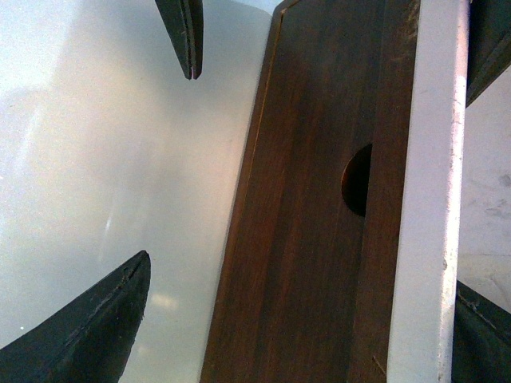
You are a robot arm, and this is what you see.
What's the forward offset of the wooden drawer at column 303, row 238 from the fingertips along the tool axis? A rough figure will do.
=> 7 cm
Sideways, where's the wooden drawer at column 303, row 238 compared to the fingertips? A rough figure will do.
=> 2 cm to the right
